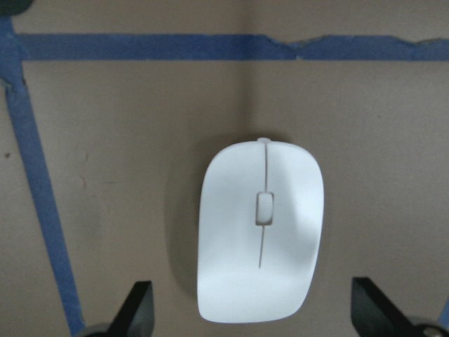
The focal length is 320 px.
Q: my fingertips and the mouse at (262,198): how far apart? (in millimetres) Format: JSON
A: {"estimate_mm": 49}
